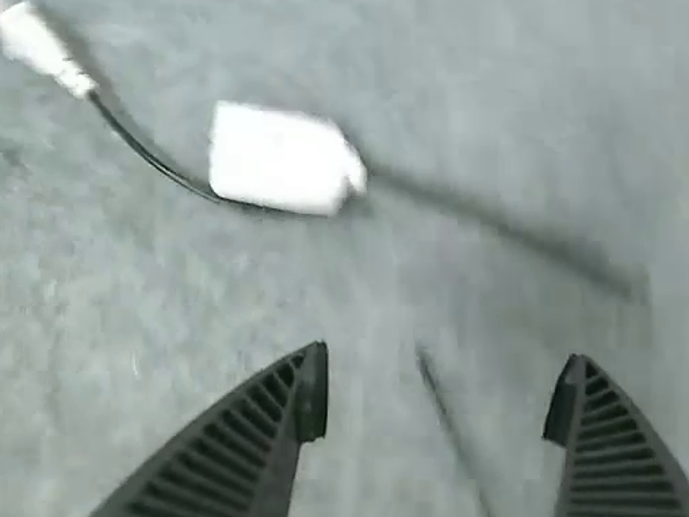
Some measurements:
[request] Need depth of the two-prong plug located at [33, 37] from the camera.
A) 37.3in B) 19.8in C) 10.5in
[reply] C
[request] Work out how far the white outlet socket located at [283, 159] is from the camera's viewpoint.
A) 16.0in B) 10.1in
[reply] B
[request] I need the actual distance from the two-prong plug located at [33, 37] to the spot at [25, 118], not the on-screen one.
A) 0.8in B) 1.4in C) 0.4in
[reply] B
